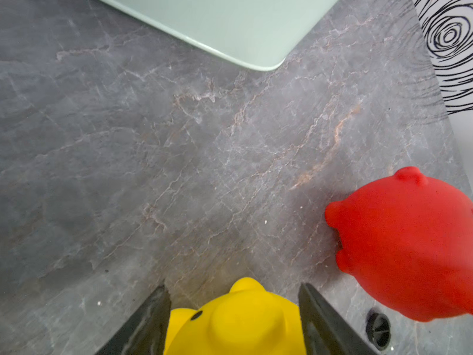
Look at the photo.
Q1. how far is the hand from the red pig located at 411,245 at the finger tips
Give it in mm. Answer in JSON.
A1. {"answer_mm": 146}

